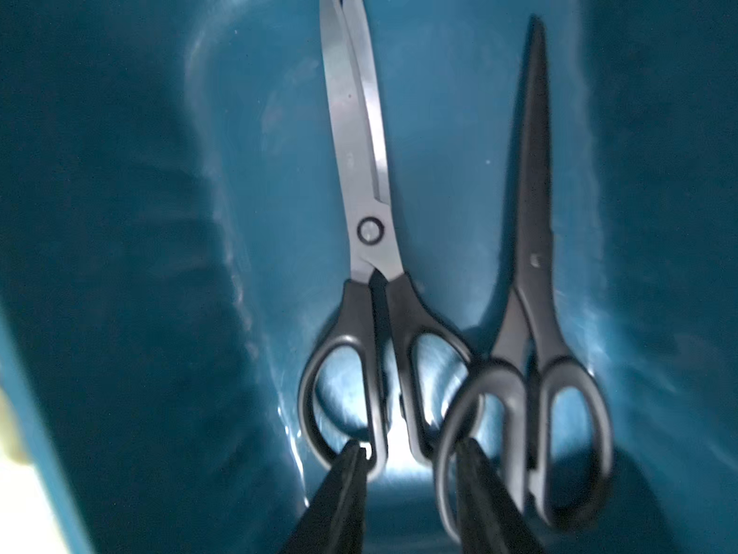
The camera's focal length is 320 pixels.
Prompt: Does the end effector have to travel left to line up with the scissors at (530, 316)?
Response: No

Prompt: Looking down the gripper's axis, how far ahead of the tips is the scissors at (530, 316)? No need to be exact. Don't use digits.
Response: Thirty-six millimetres

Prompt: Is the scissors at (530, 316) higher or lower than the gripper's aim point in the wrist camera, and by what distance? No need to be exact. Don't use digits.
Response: Twenty-five millimetres up

